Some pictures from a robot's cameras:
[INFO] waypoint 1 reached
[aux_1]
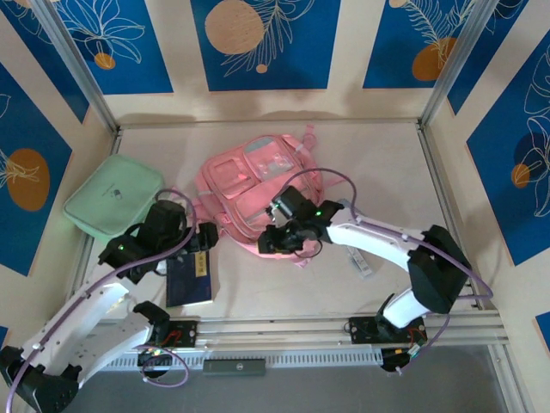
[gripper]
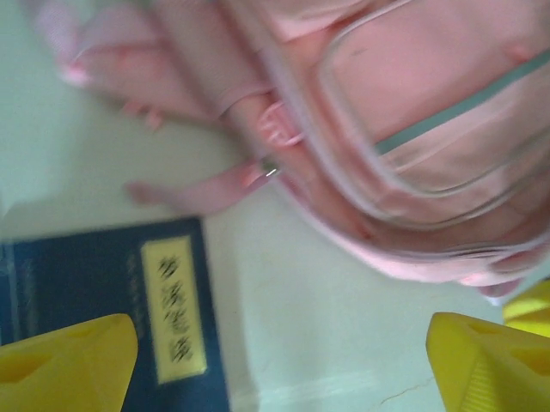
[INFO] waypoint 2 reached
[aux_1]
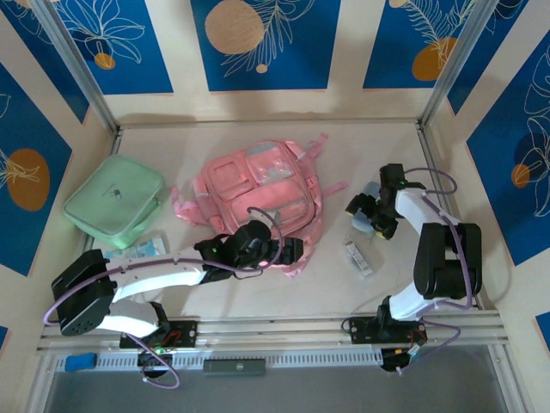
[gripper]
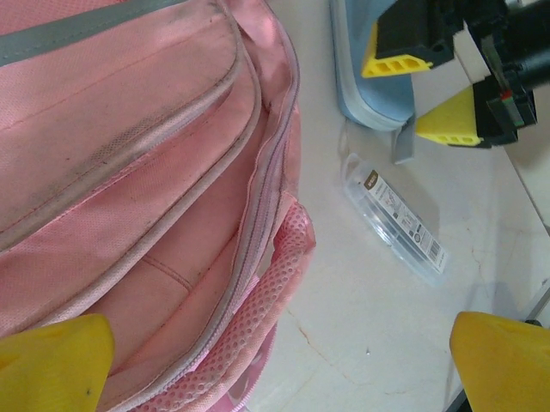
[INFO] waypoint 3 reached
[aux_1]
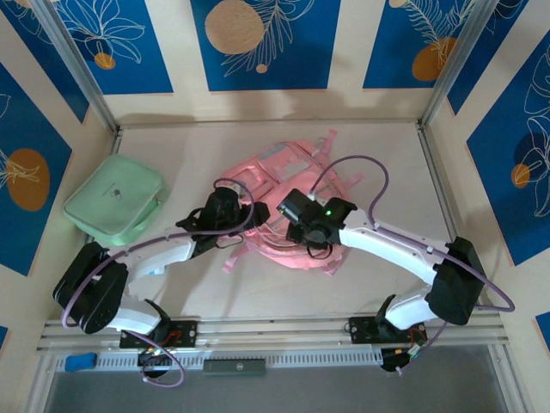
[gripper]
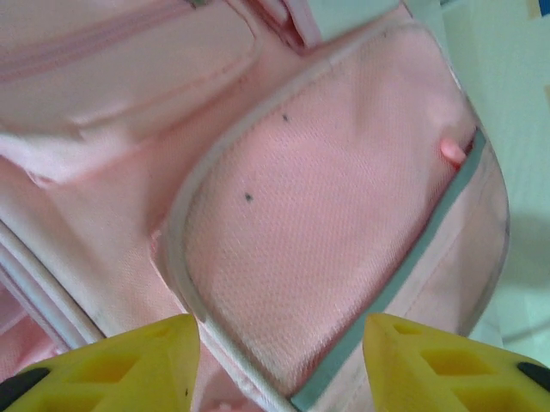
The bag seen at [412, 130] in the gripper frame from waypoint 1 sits 0.243 m from the camera.
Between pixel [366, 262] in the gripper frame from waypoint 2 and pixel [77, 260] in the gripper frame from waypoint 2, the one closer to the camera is pixel [77, 260] in the gripper frame from waypoint 2.
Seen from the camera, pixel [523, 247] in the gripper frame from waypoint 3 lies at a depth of 0.576 m.
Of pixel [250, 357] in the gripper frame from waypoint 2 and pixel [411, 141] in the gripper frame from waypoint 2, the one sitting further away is pixel [411, 141] in the gripper frame from waypoint 2.
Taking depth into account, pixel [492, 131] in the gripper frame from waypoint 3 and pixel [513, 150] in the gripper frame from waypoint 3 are 0.051 m apart.
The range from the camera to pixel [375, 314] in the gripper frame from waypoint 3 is 0.087 m.
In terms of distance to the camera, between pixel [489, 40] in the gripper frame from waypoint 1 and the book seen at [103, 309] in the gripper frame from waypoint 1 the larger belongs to pixel [489, 40] in the gripper frame from waypoint 1.
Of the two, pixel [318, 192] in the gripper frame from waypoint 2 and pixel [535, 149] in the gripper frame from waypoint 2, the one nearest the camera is pixel [318, 192] in the gripper frame from waypoint 2.
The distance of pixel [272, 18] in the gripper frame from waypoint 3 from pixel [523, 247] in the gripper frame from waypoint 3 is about 0.618 m.
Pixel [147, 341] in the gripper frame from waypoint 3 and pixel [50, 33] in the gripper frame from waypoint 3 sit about 0.100 m from each other.
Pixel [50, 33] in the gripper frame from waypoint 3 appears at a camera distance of 0.106 m.
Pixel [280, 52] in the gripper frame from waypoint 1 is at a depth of 0.242 m.
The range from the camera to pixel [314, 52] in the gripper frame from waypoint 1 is 0.250 m.
